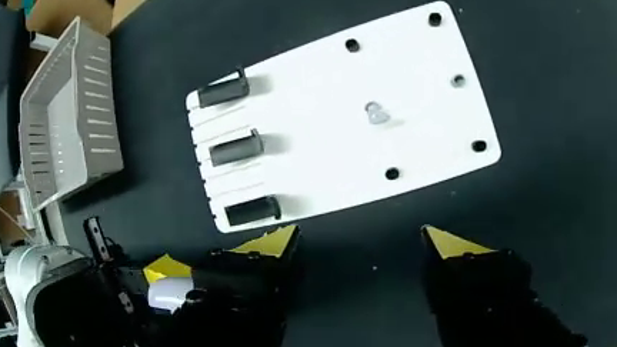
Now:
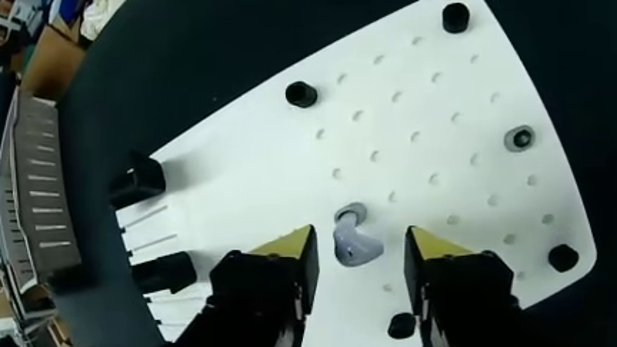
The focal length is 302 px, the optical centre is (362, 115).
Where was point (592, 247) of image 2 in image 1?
[497, 148]
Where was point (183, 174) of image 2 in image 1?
[264, 85]
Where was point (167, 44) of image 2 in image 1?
[251, 3]
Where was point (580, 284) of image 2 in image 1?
[489, 169]
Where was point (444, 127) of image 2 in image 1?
[422, 71]
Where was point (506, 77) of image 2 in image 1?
[455, 51]
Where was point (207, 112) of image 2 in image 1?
[285, 49]
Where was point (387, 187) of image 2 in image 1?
[391, 96]
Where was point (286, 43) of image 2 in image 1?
[341, 17]
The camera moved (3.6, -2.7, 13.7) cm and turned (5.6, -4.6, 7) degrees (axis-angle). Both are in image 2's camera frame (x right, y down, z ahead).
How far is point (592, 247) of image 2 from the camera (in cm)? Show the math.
Same point in image 1: (497, 148)
Lens distortion: too large to triangulate
Depth by eye ~ 10.3 cm
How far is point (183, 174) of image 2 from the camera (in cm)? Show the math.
Same point in image 1: (264, 85)
Lens distortion: too large to triangulate
Depth by eye ~ 16.1 cm
